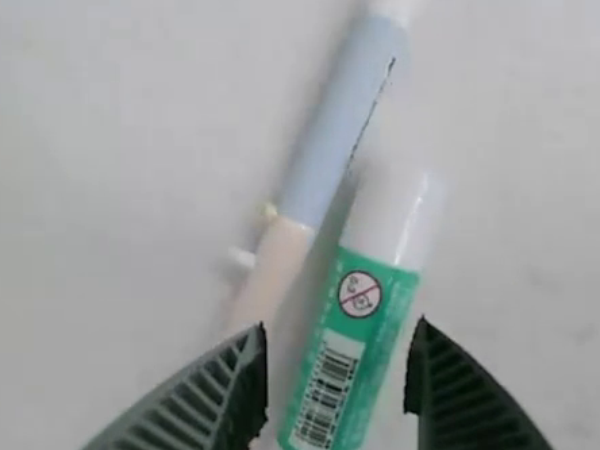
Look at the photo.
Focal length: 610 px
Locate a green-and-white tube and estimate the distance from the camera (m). (x=375, y=265), 0.133 m
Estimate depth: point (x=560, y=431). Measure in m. ~0.145 m
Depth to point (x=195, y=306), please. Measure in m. ~0.149 m
